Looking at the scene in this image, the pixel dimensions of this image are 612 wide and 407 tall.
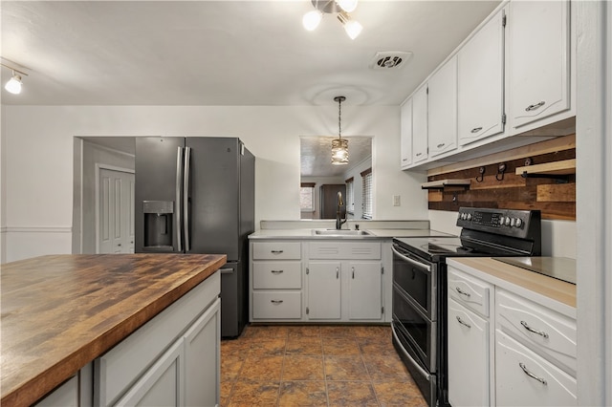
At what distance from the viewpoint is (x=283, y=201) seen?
3336mm

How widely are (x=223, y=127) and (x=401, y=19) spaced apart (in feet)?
7.30

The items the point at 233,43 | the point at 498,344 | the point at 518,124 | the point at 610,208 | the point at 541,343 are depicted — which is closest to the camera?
the point at 610,208

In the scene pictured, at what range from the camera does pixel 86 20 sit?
5.81 ft

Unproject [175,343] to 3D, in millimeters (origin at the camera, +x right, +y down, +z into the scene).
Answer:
(-464, 498, 999)

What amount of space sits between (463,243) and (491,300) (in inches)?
32.4

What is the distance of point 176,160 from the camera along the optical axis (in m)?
2.46

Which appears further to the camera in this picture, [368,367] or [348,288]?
[348,288]

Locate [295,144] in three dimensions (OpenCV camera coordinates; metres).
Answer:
(-0.13, -0.69, 3.32)

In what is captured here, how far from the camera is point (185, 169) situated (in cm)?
244

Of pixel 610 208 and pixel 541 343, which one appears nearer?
pixel 610 208

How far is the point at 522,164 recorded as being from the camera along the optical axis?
184 centimetres

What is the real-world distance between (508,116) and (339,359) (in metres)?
2.00

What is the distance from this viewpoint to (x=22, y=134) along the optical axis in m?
3.24

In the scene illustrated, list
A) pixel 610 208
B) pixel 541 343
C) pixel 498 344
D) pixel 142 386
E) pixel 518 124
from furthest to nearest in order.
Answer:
pixel 518 124
pixel 498 344
pixel 541 343
pixel 142 386
pixel 610 208

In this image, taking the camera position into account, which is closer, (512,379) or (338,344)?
(512,379)

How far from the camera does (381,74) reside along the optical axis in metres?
2.47

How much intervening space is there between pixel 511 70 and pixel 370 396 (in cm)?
207

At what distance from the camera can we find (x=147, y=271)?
3.76ft

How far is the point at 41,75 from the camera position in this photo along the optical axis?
8.30ft

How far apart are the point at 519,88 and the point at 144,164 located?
2.73 metres

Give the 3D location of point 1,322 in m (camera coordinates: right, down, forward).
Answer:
(-0.71, 0.28, 0.66)

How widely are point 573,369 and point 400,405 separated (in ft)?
3.66
